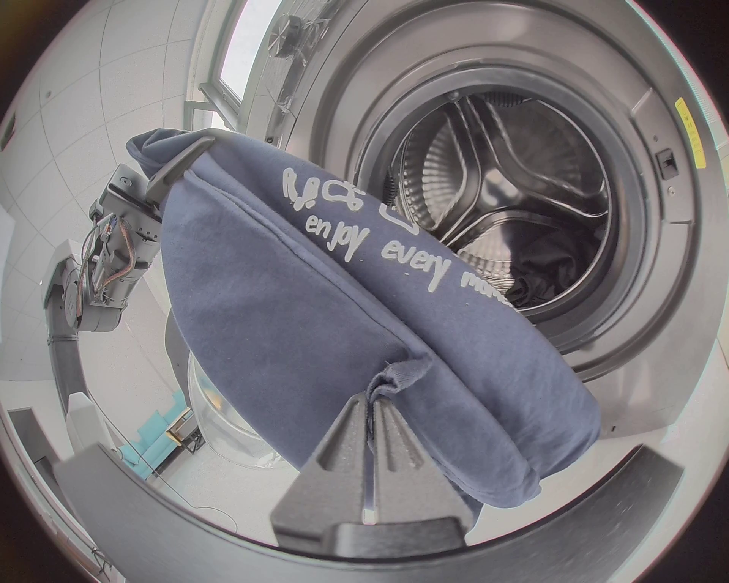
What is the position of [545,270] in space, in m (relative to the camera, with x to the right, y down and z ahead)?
(0.282, -0.032, 0.244)

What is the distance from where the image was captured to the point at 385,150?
18.0 centimetres

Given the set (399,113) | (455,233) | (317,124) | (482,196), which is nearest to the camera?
(399,113)

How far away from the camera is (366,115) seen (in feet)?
0.527

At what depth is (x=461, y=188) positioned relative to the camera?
1.273 feet

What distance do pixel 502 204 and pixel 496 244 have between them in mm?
98

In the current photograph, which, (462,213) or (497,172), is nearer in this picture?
(497,172)

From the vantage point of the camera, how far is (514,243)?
14.64 inches

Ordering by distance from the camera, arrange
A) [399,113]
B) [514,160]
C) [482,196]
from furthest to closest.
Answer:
[482,196] > [514,160] > [399,113]

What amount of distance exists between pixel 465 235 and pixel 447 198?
104 millimetres

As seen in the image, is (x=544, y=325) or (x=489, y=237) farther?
(x=489, y=237)

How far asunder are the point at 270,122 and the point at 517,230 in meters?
0.494

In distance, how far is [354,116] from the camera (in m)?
0.167

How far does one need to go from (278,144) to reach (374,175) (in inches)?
6.36

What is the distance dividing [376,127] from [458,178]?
30.8 centimetres

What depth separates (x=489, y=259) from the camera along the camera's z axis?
446 mm

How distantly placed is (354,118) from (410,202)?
0.344 m

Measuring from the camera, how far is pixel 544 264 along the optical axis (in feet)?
0.802

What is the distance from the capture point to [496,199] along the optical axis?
0.352 meters

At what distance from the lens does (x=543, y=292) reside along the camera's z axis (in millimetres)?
233

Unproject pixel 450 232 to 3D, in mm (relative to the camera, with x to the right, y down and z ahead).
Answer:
(222, -153, 482)

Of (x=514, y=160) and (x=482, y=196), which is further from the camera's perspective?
(x=482, y=196)

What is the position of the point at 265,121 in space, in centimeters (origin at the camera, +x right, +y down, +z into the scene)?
(-14.5, -24.6, 21.1)
